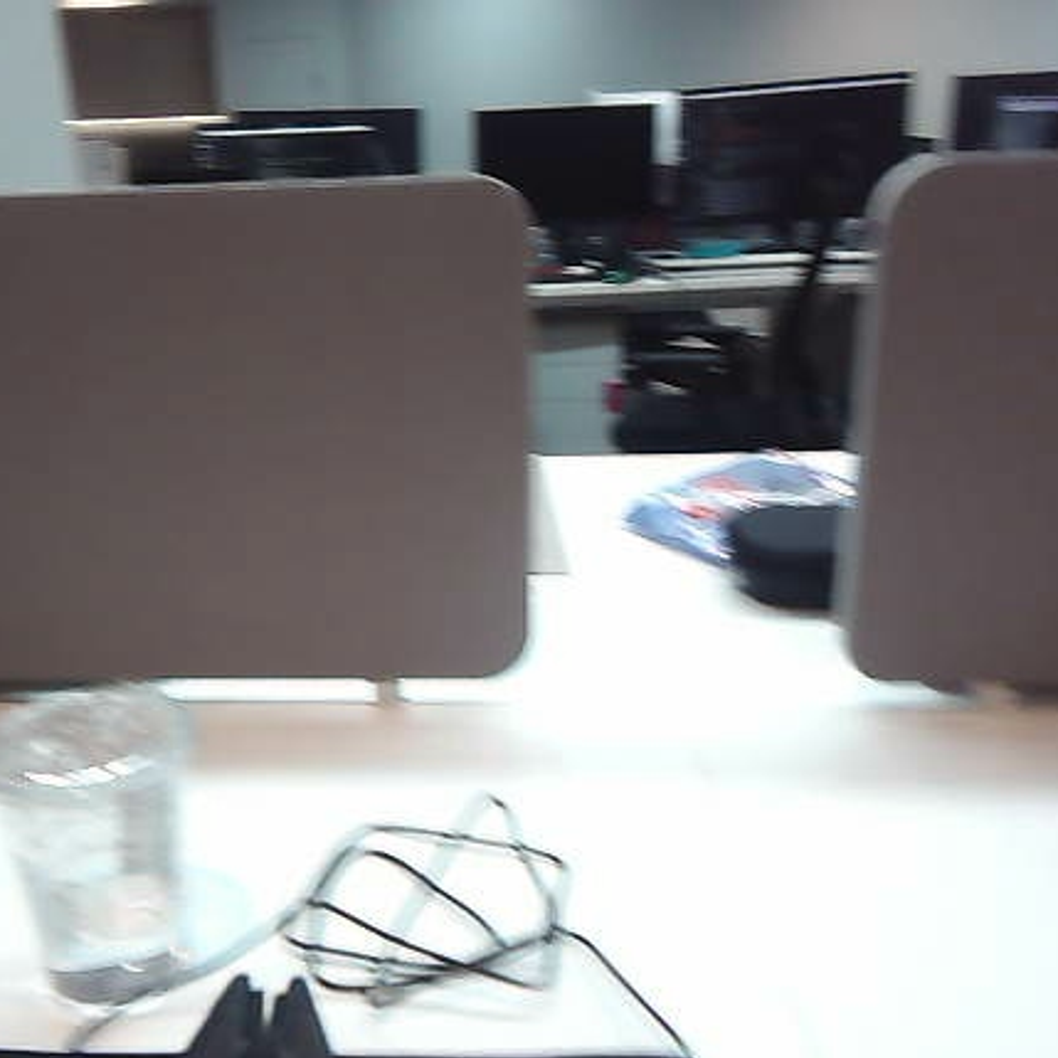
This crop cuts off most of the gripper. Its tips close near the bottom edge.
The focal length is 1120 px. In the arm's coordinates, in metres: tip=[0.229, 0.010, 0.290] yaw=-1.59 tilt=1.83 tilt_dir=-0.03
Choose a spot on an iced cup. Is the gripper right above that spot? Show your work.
Iced cup: at (90, 842)
Where the gripper would land: below the picture
Gap right in the picture ≈ -0.125 m
Gap up in the picture ≈ 0.339 m
Picture right, in the arm's axes = (cos(yaw), sin(yaw)) = (cos(-1.59), sin(-1.59)) = (-0.019, -1.000)
Picture up, in the arm's axes = (-sin(yaw), cos(yaw)) = (1.000, -0.019)
Move = gap right * picture right + gap up * picture up = -0.125 * (-0.019, -1.000) + 0.339 * (1.000, -0.019) = (0.341, 0.119) m
New position = tip + move = (0.229, 0.010) + (0.341, 0.119) = (0.570, 0.129) m
Length of the move = sqrt(0.341^2 + 0.119^2) = 0.361 m
Lined up (within 0.02 m)? 0.361 >= 0.02, so no
